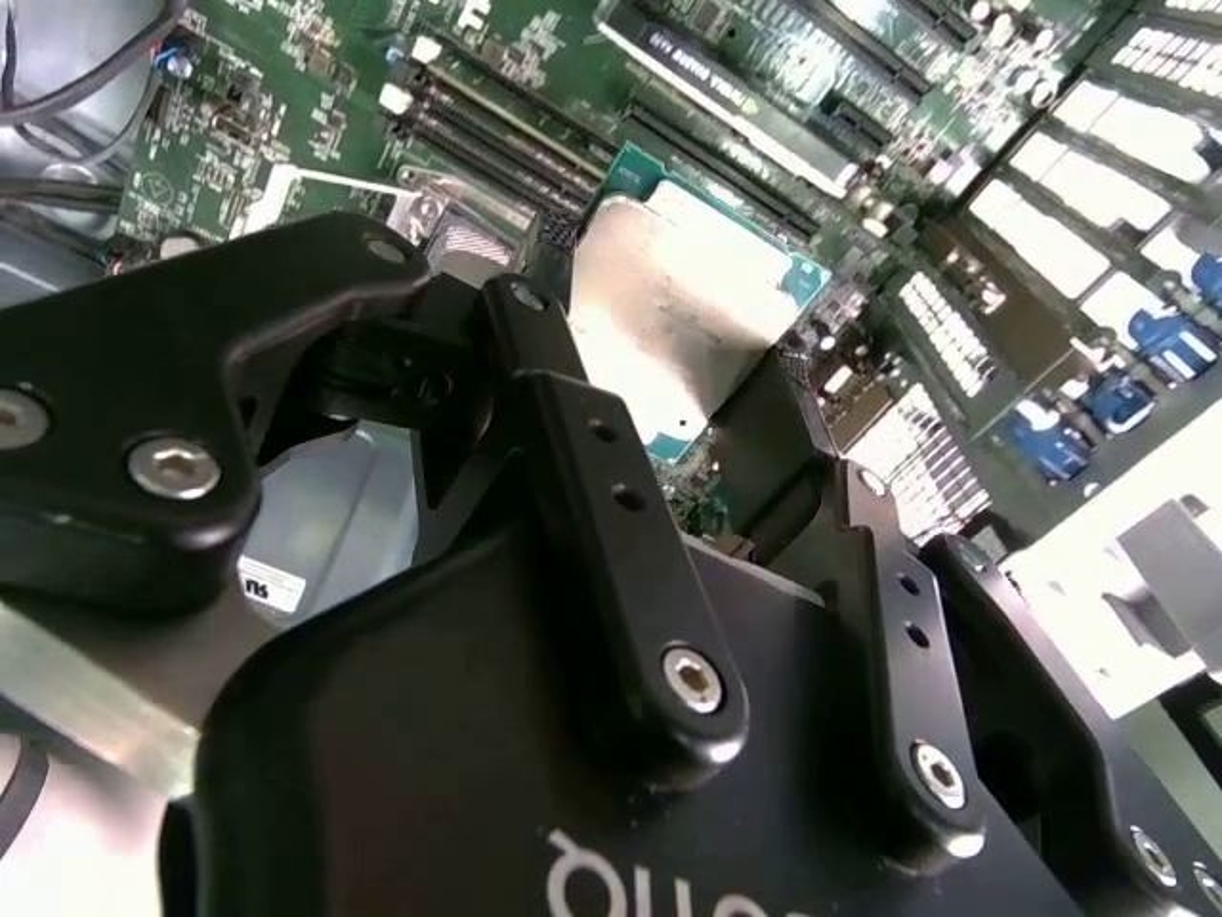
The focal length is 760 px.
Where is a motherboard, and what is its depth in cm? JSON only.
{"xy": [804, 125], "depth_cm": 22.3}
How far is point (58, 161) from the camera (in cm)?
31.3
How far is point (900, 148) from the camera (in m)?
0.290
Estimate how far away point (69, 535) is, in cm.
5.6
